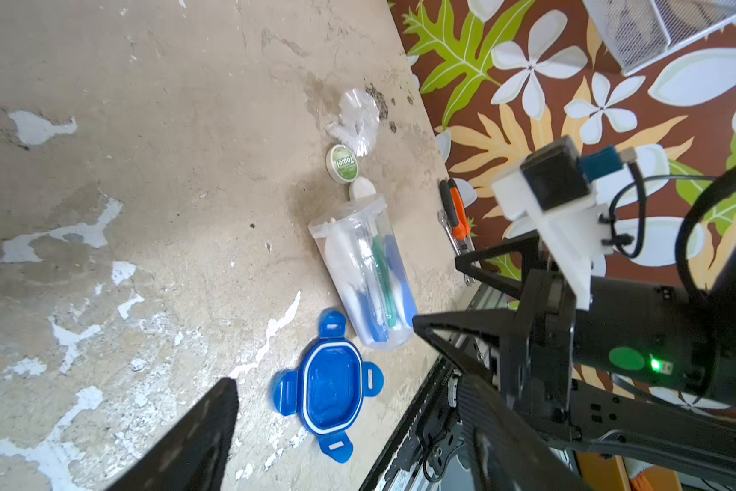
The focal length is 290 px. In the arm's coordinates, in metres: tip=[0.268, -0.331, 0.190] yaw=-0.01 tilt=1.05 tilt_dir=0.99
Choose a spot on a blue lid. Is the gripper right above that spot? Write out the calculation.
Blue lid: pixel (323, 391)
Where the gripper would land: (192, 366)
Gap right in the image ≈ 0.122 m
Gap up in the image ≈ -0.027 m
Image right, in the arm's axes = (cos(yaw), sin(yaw)) = (cos(-0.01), sin(-0.01)) = (1.000, -0.010)
Image up, in the arm's axes = (-sin(yaw), cos(yaw)) = (0.010, 1.000)
Move = gap right × image right + gap up × image up = 0.122 × (1.000, -0.010) + (-0.027) × (0.010, 1.000) = (0.122, -0.028) m
Goal = tip + move = (0.268, -0.331) + (0.122, -0.028) = (0.390, -0.359) m
Length of the move = √(0.122² + (-0.028)²) = 0.125 m
Lined up (within 0.02 m)? 0.125 ≥ 0.02, so no
